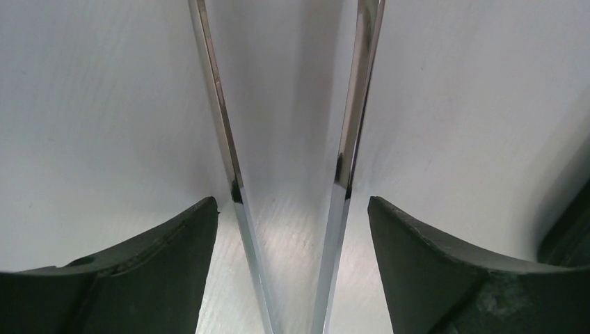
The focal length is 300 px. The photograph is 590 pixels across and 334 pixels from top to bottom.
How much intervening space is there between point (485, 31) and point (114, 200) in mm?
201

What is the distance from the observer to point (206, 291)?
16.5 centimetres

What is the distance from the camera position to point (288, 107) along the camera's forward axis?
145mm

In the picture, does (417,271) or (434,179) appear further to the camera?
(434,179)

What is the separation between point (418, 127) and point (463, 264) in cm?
10.0

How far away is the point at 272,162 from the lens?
151 mm

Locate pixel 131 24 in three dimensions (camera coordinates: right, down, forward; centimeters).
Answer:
(-7.1, -6.2, 12.7)

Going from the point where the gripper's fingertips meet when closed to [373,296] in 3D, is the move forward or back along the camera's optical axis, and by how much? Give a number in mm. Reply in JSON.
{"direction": "forward", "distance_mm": 30}

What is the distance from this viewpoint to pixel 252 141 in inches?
5.78

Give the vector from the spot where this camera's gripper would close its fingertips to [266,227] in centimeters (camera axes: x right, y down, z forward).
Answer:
(-1.4, 1.4, 1.0)

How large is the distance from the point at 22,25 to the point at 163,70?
0.185 feet

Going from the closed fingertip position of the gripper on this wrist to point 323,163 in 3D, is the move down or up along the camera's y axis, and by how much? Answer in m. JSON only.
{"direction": "up", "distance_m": 0.020}

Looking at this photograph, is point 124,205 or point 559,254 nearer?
point 124,205

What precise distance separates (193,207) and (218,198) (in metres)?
0.026

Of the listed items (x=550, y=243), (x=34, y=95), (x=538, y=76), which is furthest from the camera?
(x=550, y=243)

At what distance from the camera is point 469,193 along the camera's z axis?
169 millimetres

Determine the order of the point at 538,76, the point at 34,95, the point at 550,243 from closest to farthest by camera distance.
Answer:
the point at 34,95, the point at 538,76, the point at 550,243

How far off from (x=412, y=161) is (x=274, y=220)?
0.080m

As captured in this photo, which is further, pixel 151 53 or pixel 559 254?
pixel 559 254

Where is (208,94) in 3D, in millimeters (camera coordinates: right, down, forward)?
(-41, -34, 139)

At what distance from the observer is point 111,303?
0.064m

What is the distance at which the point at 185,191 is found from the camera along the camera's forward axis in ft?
0.489

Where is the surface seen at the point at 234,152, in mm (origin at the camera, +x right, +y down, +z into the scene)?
(-31, -8, 147)

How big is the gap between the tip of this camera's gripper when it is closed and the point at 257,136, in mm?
38

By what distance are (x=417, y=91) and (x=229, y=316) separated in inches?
6.30

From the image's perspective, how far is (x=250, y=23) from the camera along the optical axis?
133 mm

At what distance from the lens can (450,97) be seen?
0.153 m
